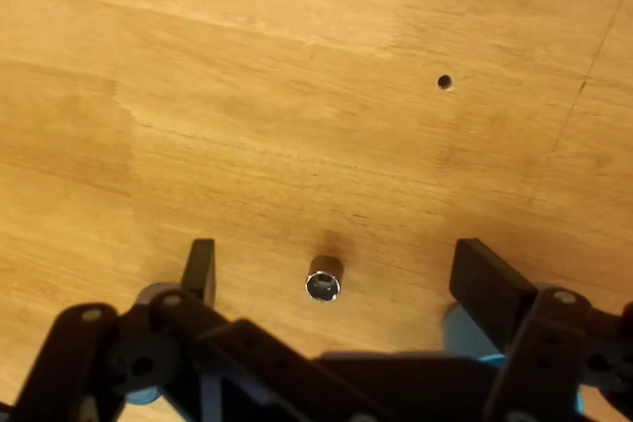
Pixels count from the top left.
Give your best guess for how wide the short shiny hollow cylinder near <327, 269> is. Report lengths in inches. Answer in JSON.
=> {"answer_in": 1}
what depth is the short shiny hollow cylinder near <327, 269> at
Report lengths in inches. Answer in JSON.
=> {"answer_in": 13}
